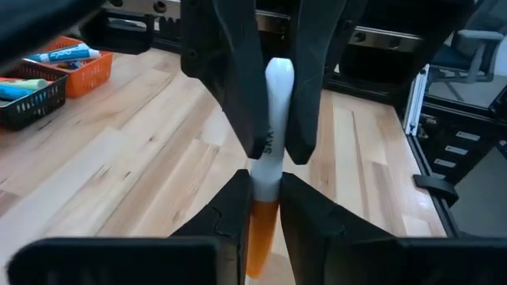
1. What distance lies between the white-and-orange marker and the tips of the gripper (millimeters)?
18 mm
